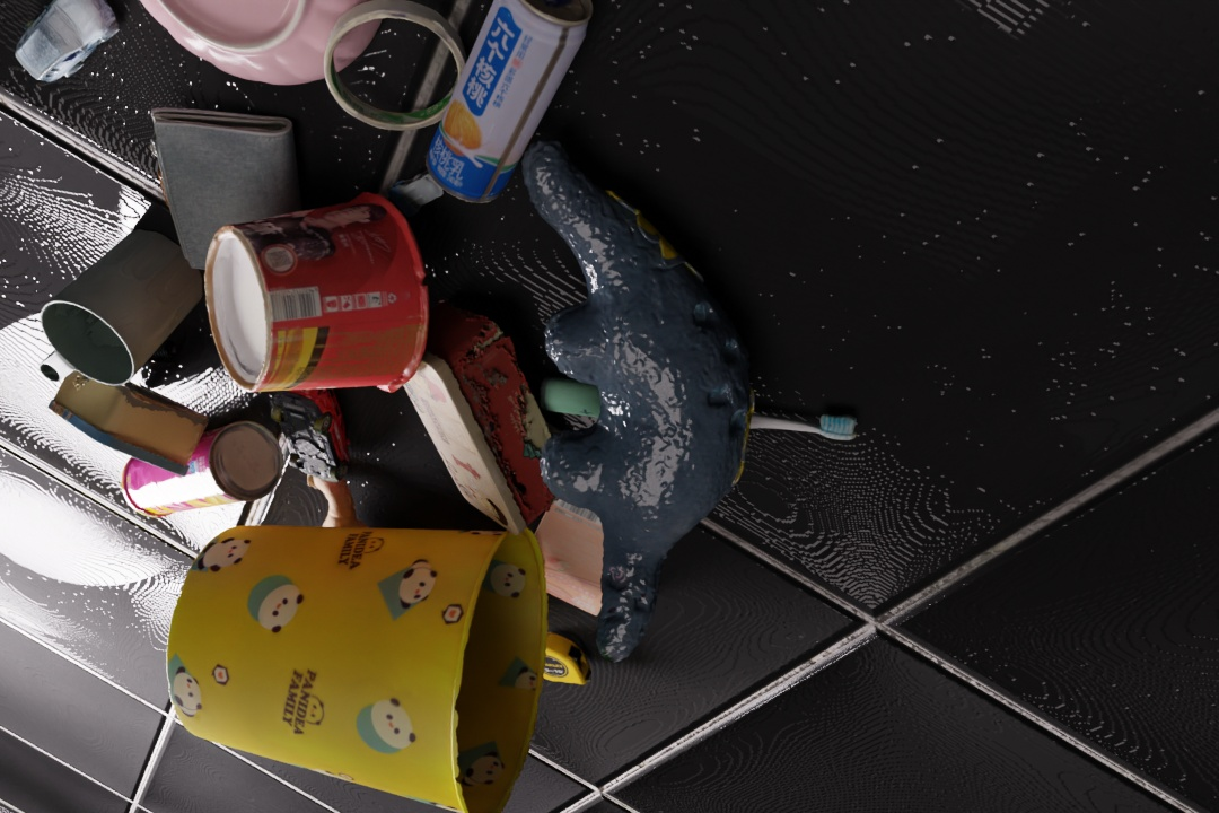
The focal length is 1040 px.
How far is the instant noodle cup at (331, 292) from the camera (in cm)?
69.6
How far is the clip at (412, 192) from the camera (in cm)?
69.5
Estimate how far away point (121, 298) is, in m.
0.800
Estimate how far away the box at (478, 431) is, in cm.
77.2
